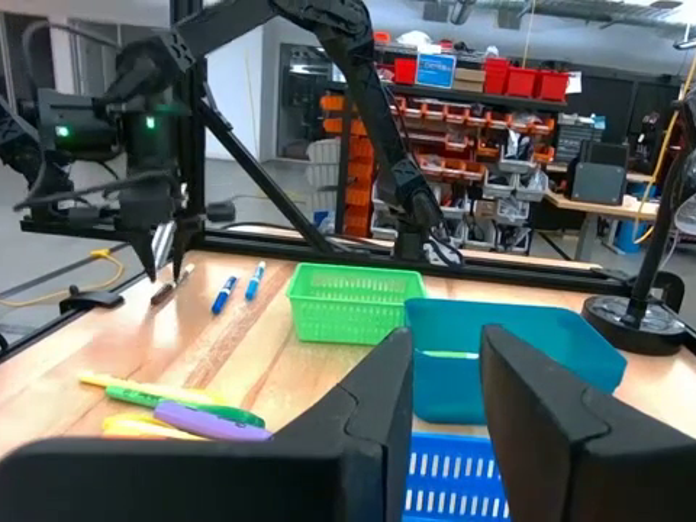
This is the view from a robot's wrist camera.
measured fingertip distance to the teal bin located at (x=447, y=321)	39 centimetres
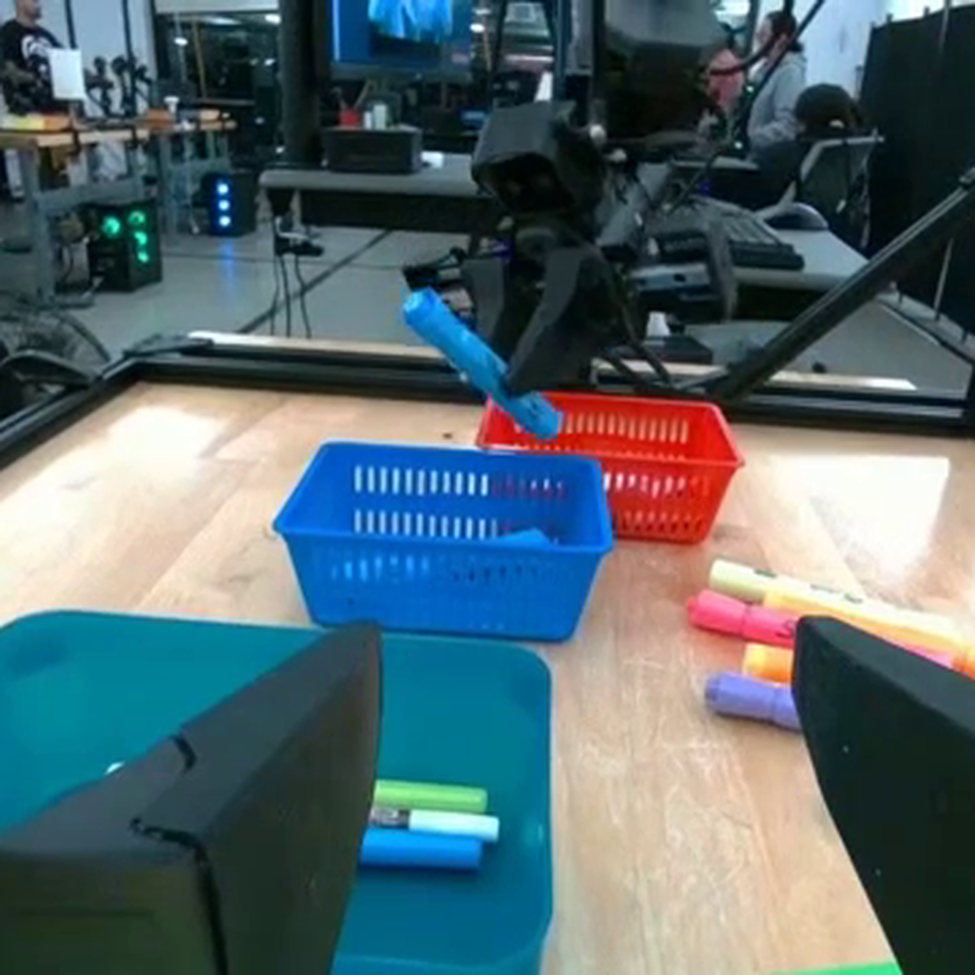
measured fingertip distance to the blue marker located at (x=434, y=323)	29 centimetres
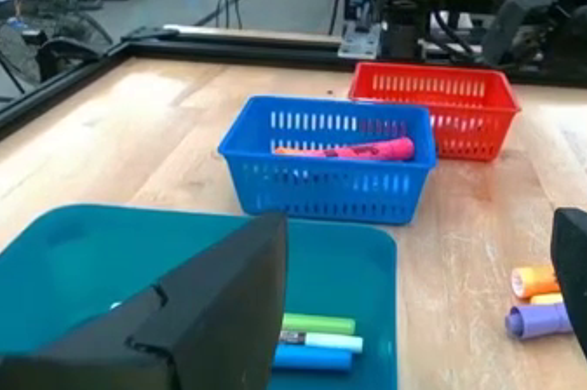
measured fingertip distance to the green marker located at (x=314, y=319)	20 centimetres
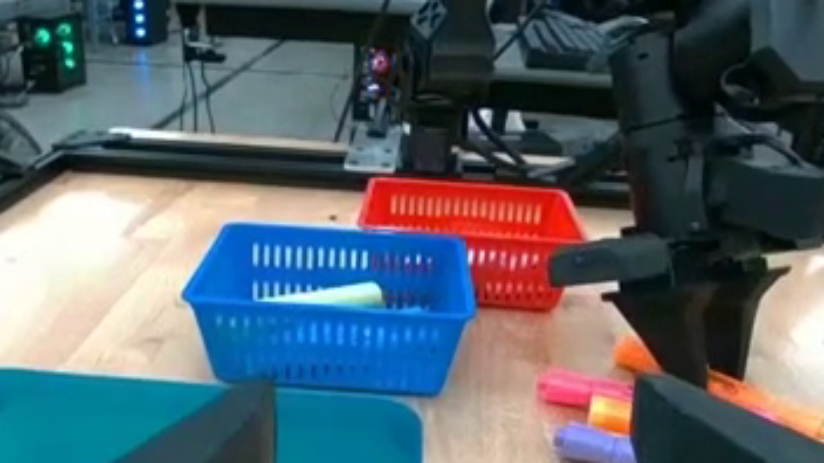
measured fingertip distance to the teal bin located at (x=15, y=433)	26 centimetres
